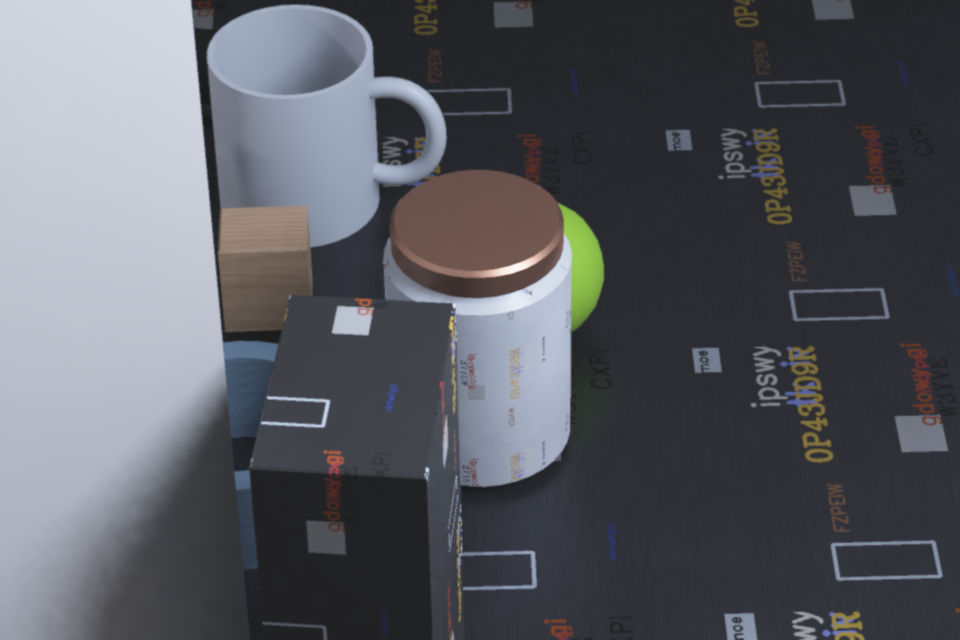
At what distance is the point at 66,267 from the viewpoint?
1.04 m

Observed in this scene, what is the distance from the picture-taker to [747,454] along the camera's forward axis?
132.6cm

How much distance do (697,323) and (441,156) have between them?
155mm

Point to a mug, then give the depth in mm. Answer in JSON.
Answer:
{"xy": [308, 129], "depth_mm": 1403}

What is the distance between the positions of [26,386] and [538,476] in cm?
32.4

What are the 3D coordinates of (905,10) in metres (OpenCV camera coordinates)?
(0.235, -0.171, 1.604)

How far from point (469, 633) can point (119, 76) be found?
1.115 ft

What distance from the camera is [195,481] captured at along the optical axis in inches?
45.10

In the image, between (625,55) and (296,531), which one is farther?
(625,55)

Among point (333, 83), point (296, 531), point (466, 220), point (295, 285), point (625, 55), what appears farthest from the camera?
point (625, 55)

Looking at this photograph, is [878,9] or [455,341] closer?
[455,341]

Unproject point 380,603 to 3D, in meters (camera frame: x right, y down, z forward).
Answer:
(-0.037, 0.106, 1.088)

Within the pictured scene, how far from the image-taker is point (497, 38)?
1.59m

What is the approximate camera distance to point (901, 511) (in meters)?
1.29

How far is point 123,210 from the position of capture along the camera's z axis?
1.05m

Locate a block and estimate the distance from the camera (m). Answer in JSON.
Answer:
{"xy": [262, 264], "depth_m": 1.371}

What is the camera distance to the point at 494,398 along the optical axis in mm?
1271

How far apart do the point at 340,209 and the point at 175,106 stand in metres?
0.41

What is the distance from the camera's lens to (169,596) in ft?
3.84
